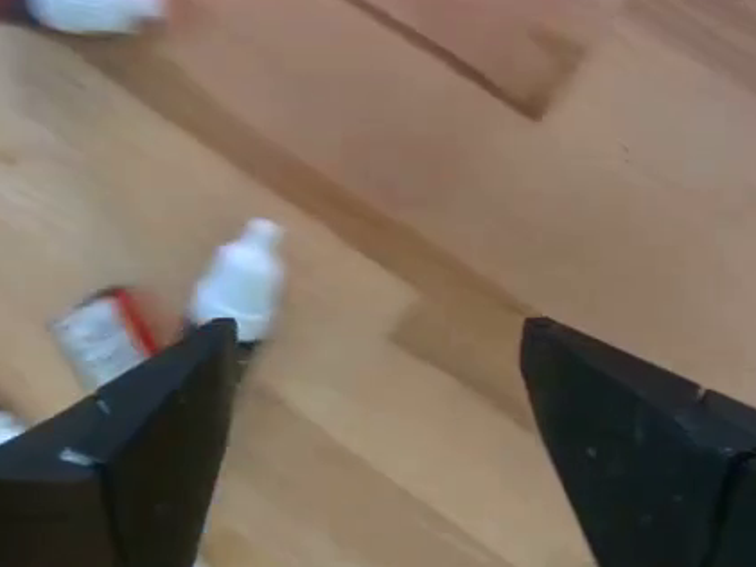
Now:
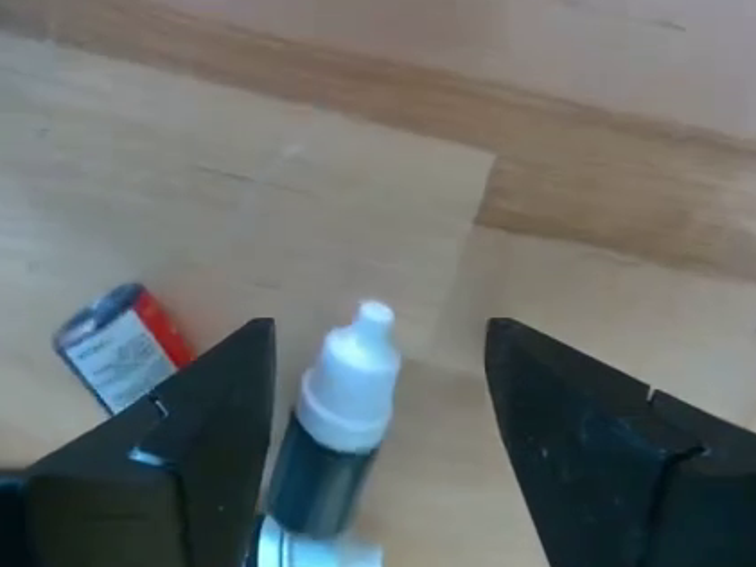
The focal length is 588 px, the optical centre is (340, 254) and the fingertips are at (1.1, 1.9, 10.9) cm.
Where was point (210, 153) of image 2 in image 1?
[222, 215]
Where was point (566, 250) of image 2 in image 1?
[448, 383]
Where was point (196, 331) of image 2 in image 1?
[165, 326]
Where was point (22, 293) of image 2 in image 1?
[54, 262]
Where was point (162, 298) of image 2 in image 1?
[145, 299]
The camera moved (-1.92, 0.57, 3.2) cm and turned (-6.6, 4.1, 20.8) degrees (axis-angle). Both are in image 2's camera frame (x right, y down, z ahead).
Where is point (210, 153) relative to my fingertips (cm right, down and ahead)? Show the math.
In image 1: (222, 215)
Lens distortion: small
Corrected for the turn = (222, 215) rotated by (6.6, -4.1, -20.8) degrees = (158, 200)
Shift in x = 158 - 210 = -52 px
Pixels from centre = 158 - 340 = -182 px
Depth = (focal length * move right - pixels from centre * move ahead) / shift = (588 * (-1.92) - (-182) * 3.2) / (-52) = (-1128.96 - (-582.4)) / (-52) = -546.56 / (-52) = 10.5 cm
Right of the camera = (x - centre x) * depth / focal length = (210 - 340) * 10.5 / 588 = -2.3 cm
Down from the camera = (y - centre y) * depth / focal length = (153 - 254) * 10.5 / 588 = -1.8 cm
From the fingertips = (right, down, depth) - fingertips = (-2.3, -1.8, 10.5) - (1.1, 1.9, 10.9) = (-3.4, -3.7, -0.4) cm
Would the fingertips close on that exact spot? no
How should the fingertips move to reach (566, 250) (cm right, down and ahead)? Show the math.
In image 1: (448, 383)
Lens distortion: small
Corrected for the turn = (448, 383) rotated by (6.6, -4.1, -20.8) degrees = (430, 276)
Shift in x = 430 - 566 = -136 px
Pixels from centre = 430 - 340 = 90 px
Depth = (focal length * move right - pixels from centre * move ahead) / shift = (588 * (-1.92) - 90 * 3.2) / (-136) = (-1128.96 - 288) / (-136) = -1416.96 / (-136) = 10.4 cm
Right of the camera = (x - centre x) * depth / focal length = (566 - 340) * 10.4 / 588 = 4.0 cm
Down from the camera = (y - centre y) * depth / focal length = (250 - 254) * 10.4 / 588 = -0.1 cm
From the fingertips = (right, down, depth) - fingertips = (4.0, -0.1, 10.4) - (1.1, 1.9, 10.9) = (2.9, -2.0, -0.5) cm
Would the fingertips close on that exact spot? no
